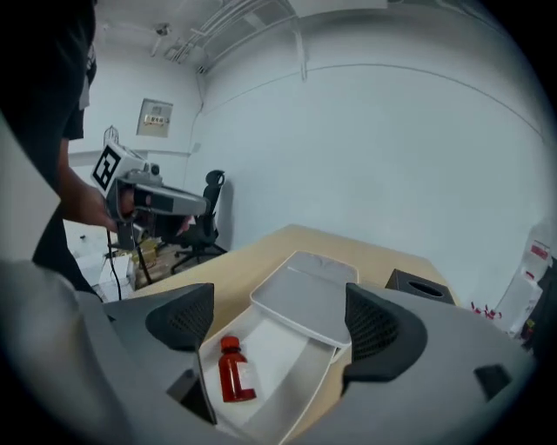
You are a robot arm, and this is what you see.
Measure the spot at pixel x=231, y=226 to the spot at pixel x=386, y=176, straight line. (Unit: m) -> 1.670 m
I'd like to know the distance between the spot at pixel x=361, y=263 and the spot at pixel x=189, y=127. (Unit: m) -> 2.745 m
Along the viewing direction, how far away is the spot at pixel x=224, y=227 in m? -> 1.740 m
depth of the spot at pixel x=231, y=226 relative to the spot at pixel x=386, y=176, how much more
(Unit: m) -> 0.980 m
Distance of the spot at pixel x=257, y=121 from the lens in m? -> 1.124 m
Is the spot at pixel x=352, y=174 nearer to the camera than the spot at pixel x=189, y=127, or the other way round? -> the spot at pixel x=352, y=174
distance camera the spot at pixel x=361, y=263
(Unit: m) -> 0.539 m
